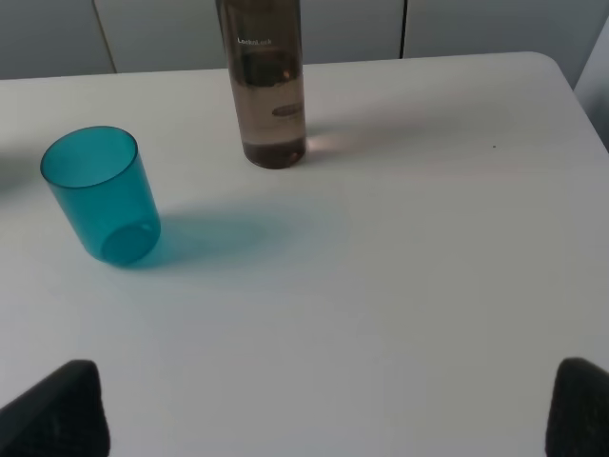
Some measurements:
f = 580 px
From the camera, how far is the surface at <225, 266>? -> 46.0 cm
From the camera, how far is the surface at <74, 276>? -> 45.6 cm
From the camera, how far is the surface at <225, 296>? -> 44.0 cm
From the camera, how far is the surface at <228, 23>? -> 43.2 cm
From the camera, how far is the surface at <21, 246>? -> 47.7 cm
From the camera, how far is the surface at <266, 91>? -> 47.2 cm
